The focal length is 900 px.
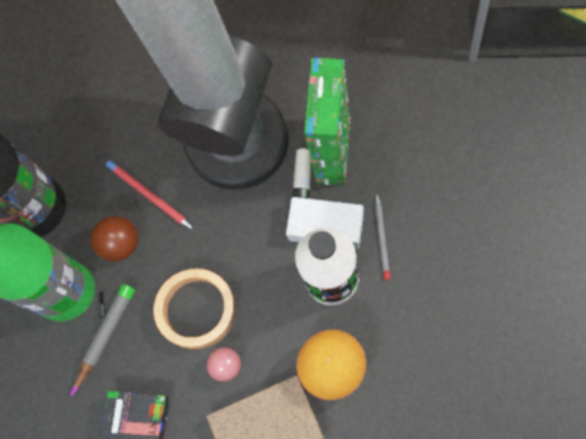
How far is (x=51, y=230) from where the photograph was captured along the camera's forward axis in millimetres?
1210

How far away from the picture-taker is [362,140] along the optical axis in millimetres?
1204

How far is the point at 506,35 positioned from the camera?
1.215m

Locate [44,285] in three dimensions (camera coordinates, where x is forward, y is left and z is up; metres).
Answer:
(1.038, 0.268, -0.071)

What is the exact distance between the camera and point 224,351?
111.5cm

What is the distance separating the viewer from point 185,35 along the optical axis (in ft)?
2.782

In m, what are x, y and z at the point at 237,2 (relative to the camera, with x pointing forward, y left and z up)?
(1.275, 0.077, 0.305)

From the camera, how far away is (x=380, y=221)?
116.4cm

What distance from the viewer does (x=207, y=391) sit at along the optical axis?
3.733ft

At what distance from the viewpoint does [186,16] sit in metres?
0.823

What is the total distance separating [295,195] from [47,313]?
0.327 meters
